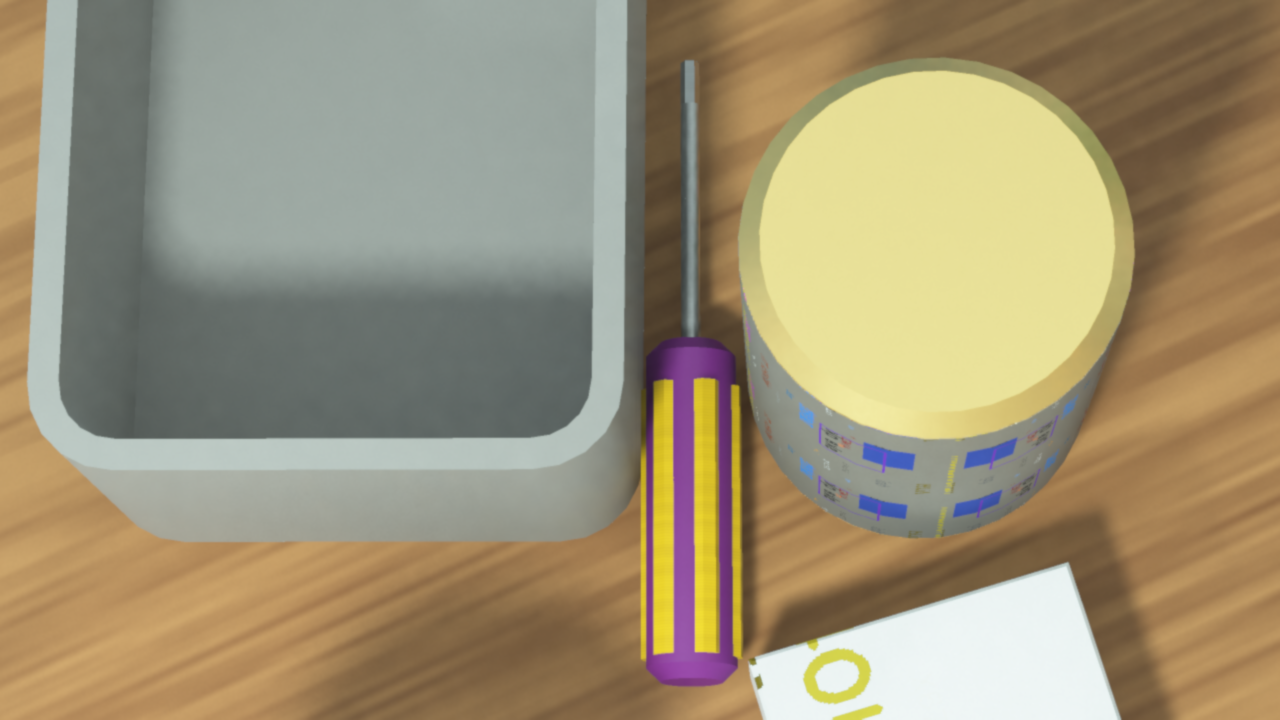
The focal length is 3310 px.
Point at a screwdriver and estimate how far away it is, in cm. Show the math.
Position in the image: (691, 471)
Edge pixels: (692, 60), (692, 686)
Span in the image = 686 − 60 = 626 px
Actual span ≈ 13.9 cm
Depth = focal length × actual span ÷ span in the image = 3310 × 13.9 ÷ 626 = 73.5 cm
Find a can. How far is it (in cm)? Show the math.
Position in the image: (930, 293)
Edge pixels: (742, 309), (1130, 286)
Span in the image = √((1130 − 742)² + (309 − 286)²) = 389 px
Actual span ≈ 7.2 cm
Depth = focal length × actual span ÷ span in the image = 3310 × 7.2 ÷ 389 = 61.3 cm
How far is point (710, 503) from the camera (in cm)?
69.7
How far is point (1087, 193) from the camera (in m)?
0.62
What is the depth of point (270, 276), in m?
0.73
